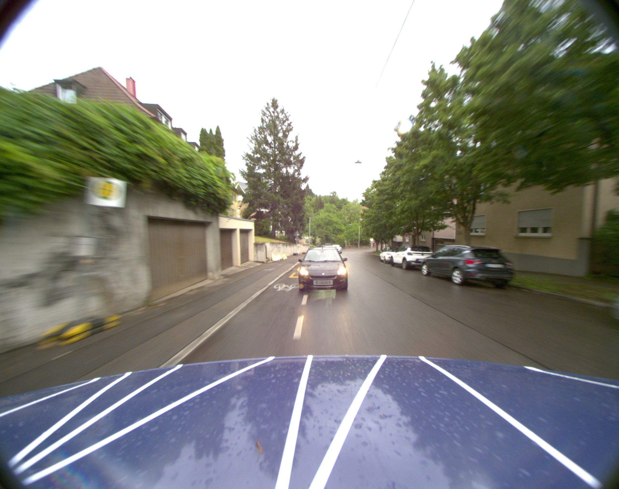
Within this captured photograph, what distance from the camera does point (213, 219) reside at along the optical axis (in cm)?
896

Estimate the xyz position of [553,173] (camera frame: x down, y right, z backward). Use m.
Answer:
(-2.42, 8.02, -7.17)

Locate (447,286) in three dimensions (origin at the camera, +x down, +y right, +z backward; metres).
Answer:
(1.58, 5.46, -8.69)

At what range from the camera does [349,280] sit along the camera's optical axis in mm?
9821

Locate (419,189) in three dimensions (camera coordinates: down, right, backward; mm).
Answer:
(-3824, 7303, -14570)

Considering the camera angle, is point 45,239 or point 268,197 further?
point 268,197

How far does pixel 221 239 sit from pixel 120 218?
666 centimetres

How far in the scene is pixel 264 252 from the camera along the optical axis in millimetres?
16218

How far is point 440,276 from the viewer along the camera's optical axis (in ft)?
31.2

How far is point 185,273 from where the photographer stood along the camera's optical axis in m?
7.42

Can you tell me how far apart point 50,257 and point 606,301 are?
12965 mm

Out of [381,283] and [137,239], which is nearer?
[137,239]

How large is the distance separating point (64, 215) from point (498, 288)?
40.1ft

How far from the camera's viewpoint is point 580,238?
9.86 metres

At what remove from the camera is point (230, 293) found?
7.52 m

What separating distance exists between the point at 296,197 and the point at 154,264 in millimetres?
24786

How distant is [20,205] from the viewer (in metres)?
2.84

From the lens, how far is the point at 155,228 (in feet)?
19.9

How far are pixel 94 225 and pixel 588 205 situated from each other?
17433mm

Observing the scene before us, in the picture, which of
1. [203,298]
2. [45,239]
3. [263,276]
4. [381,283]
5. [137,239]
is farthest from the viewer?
[263,276]

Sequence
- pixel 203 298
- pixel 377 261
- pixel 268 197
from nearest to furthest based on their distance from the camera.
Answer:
1. pixel 203 298
2. pixel 377 261
3. pixel 268 197

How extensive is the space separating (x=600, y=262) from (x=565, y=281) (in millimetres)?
2042
